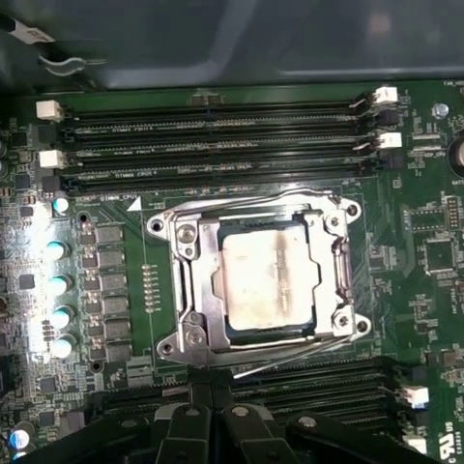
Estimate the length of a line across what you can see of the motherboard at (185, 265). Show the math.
True size ≈ 14.1 cm
Opposite edges: (185, 89), (185, 396)
Size in the image = 396 - 89 = 307 px
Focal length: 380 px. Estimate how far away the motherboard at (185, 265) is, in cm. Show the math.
Distance from the camera = focal length × true size / size in the image = 380 × 14.1 / 307 = 17.5 cm
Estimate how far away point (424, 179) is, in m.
0.193
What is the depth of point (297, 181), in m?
0.184
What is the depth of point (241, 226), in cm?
17.6
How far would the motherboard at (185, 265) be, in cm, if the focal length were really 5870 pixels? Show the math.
Distance from the camera = focal length × true size / size in the image = 5870 × 14.1 / 307 = 269.6 cm
